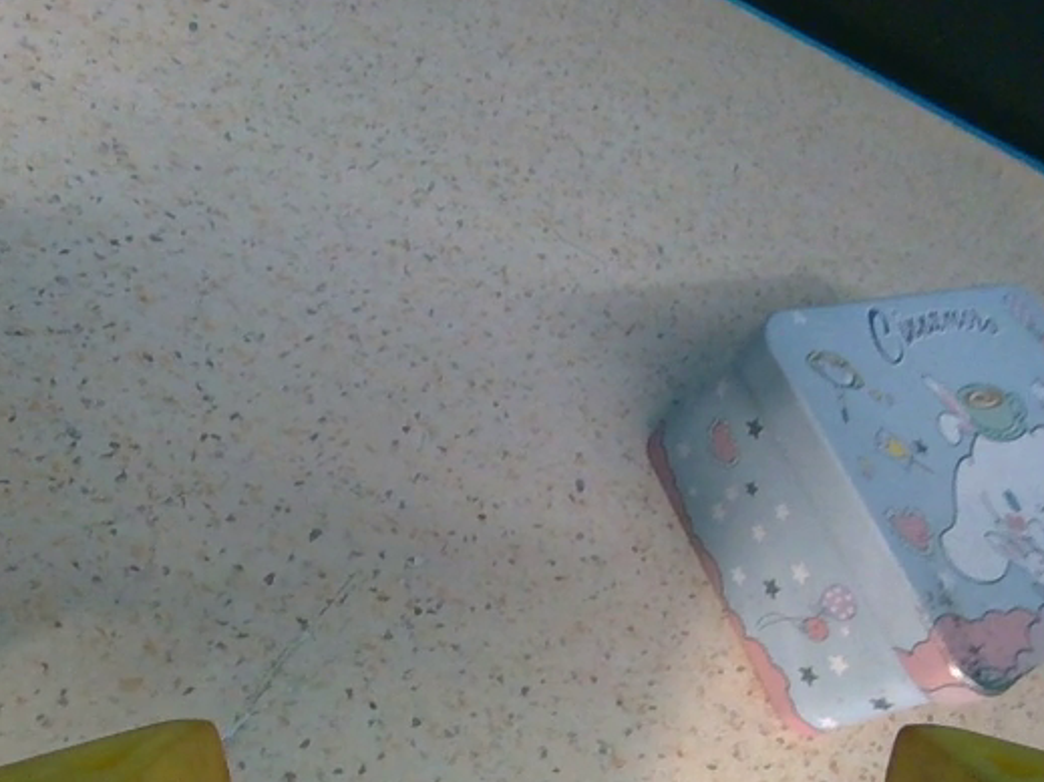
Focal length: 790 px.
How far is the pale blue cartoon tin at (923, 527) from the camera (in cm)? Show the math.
True span ≈ 12.6 cm
Edge pixels: (777, 316), (1023, 671)
Apparent span = √((1023 − 777)² + (671 − 316)²) = 432 px
Distance from the camera = focal length × true span ÷ apparent span = 790 × 12.6 ÷ 432 = 23.0 cm
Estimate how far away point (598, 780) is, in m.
0.231
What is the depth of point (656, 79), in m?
0.432
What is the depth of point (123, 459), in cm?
21.6
